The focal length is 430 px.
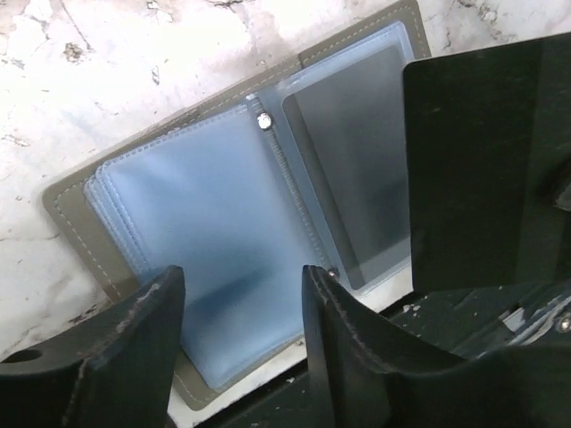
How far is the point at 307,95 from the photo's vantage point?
0.542ft

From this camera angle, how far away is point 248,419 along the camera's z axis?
0.187 meters

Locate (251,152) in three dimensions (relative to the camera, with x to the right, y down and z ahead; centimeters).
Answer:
(-1.3, -2.3, 15.9)

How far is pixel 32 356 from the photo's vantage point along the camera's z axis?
70 millimetres

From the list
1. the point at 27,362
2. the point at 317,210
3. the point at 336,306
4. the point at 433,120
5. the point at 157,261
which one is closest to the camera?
the point at 27,362

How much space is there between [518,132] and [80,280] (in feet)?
0.472

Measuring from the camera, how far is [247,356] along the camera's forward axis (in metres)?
0.177

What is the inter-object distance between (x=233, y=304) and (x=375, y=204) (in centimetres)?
7.3

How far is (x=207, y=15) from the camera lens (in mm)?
145

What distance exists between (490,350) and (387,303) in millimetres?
90

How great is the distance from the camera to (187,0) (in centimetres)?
14.1

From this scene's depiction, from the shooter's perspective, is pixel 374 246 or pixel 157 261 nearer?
pixel 157 261

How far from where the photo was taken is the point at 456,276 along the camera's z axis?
6.03 inches

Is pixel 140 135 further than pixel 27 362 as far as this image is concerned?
Yes

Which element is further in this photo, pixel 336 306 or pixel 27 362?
pixel 336 306

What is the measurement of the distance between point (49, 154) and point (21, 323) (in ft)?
0.185

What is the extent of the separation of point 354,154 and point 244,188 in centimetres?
4.8

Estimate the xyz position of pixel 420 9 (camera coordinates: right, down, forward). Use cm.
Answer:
(5.7, -8.7, 18.5)

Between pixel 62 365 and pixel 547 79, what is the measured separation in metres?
0.128

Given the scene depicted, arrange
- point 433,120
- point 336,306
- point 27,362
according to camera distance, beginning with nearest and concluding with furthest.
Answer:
point 27,362 → point 336,306 → point 433,120

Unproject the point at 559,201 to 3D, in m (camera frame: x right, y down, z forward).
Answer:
(0.079, -0.004, 0.126)

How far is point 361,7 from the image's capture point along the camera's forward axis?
17.2 centimetres

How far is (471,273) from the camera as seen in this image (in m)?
0.152
